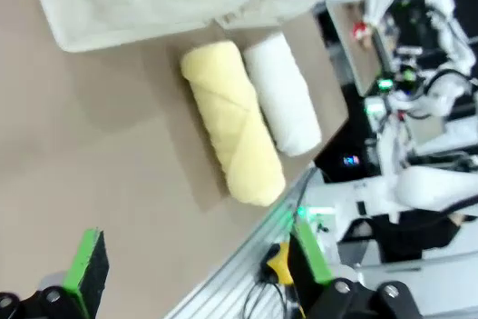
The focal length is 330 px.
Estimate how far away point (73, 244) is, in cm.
28.8
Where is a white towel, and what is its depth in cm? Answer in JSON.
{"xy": [277, 78], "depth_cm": 53.1}
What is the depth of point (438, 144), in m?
3.591
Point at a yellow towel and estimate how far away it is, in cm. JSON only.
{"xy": [224, 93], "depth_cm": 40.9}
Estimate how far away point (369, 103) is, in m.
1.751
